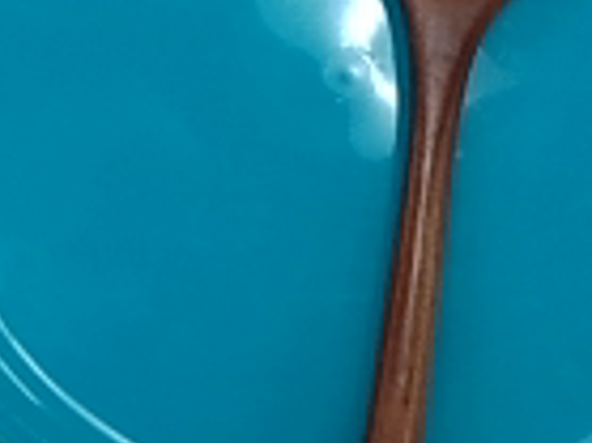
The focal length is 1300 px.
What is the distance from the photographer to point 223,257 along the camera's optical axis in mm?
228

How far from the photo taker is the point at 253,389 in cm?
22.5

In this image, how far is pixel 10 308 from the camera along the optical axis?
0.734 feet

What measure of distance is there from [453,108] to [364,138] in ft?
0.054

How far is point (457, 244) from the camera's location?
23.1 centimetres

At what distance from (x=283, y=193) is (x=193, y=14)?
0.036 m

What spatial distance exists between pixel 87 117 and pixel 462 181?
67 mm

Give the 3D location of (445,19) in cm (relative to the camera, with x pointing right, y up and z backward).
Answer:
(2.6, 3.5, -22.9)

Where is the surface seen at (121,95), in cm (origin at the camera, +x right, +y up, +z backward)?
(-3.1, 2.2, -23.0)

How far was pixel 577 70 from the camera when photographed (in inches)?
9.30

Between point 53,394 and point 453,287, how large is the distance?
0.072 m

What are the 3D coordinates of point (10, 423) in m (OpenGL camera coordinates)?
(-0.048, -0.034, -0.218)

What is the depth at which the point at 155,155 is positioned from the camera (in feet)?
0.753

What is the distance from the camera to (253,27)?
0.234 metres

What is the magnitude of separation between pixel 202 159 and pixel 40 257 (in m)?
0.033

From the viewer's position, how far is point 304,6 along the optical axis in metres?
0.235

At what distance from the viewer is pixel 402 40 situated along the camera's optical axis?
0.235 m
